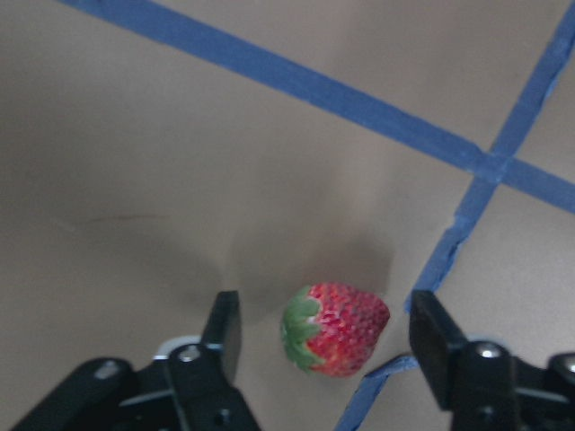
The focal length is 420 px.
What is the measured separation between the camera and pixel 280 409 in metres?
0.172

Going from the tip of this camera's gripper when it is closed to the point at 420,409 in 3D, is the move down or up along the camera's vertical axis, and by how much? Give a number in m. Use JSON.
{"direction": "down", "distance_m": 0.045}

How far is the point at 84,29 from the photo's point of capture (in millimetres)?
123

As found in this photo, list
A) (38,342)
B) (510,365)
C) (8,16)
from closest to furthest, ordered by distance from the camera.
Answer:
(510,365) → (8,16) → (38,342)

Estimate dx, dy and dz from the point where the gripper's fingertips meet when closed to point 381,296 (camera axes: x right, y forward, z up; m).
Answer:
(0.021, 0.000, 0.007)

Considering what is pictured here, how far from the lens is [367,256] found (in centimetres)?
15.4

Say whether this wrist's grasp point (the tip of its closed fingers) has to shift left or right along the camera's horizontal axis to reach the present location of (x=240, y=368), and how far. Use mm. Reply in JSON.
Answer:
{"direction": "left", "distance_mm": 33}

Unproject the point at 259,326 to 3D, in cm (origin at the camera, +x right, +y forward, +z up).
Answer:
(-1.3, 15.8, -4.2)

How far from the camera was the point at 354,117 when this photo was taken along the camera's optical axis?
0.137m

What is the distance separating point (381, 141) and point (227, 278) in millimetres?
72

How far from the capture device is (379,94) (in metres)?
0.136

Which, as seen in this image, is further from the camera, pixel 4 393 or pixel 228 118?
pixel 4 393

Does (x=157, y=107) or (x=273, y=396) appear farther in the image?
(x=273, y=396)

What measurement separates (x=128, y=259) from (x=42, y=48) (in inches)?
2.76

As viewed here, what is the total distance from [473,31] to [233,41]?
76mm

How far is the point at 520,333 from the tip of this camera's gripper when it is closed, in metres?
0.082

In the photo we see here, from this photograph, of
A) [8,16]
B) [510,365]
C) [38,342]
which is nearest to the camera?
[510,365]

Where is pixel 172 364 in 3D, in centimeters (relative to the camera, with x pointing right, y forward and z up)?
(-3.0, 10.2, -3.6)

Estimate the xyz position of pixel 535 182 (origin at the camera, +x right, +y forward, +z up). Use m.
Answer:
(0.086, 0.150, 0.011)

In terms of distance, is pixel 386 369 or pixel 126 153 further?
pixel 386 369

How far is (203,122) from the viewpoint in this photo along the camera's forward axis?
0.134 metres

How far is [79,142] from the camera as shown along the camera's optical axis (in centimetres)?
13.2

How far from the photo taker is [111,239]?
0.143 metres

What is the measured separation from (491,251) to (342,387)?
0.080 meters

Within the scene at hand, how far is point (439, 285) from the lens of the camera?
16.0cm

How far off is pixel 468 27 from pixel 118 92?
0.111 metres
